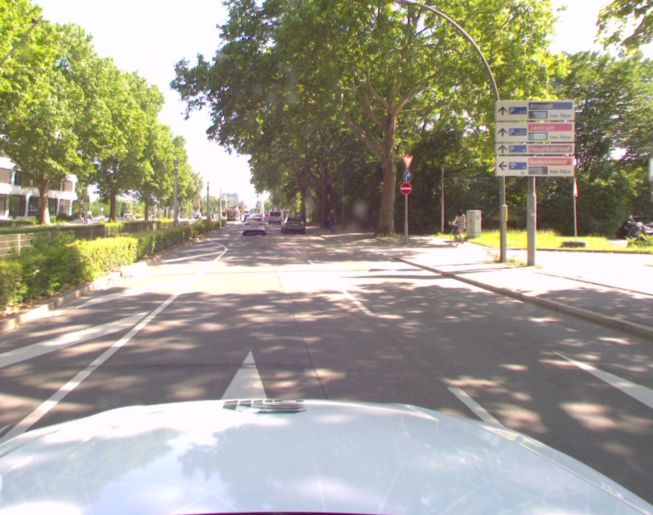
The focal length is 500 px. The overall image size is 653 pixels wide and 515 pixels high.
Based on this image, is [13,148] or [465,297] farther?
[13,148]

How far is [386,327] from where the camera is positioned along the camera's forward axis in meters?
7.11

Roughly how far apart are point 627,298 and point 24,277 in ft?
33.2

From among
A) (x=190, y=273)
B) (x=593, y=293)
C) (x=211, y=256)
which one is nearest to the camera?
(x=593, y=293)

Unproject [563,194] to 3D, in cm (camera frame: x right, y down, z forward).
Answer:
(1469, -410, 3374)

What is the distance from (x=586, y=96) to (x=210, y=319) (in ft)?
146

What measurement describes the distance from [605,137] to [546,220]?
6.60 meters

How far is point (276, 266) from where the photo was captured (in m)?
15.1

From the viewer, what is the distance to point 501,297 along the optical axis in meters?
10.4

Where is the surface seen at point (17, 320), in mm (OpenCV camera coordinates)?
(-4506, 925, 6734)

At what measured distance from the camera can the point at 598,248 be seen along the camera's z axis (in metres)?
21.3

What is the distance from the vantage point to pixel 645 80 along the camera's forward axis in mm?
37516

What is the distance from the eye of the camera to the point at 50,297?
8.44m

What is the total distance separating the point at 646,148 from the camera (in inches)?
1546

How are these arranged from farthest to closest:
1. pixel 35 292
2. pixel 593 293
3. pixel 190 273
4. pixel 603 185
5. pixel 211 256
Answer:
pixel 603 185, pixel 211 256, pixel 190 273, pixel 593 293, pixel 35 292

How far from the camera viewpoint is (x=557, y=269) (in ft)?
45.9

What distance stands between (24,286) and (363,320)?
215 inches

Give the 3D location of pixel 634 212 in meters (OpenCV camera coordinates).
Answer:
(20.49, -3.24, 36.88)

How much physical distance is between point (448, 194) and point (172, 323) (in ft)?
98.4

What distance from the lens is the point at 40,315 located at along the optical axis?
7465 millimetres

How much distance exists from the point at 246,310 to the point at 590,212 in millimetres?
30855

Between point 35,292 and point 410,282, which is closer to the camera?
point 35,292
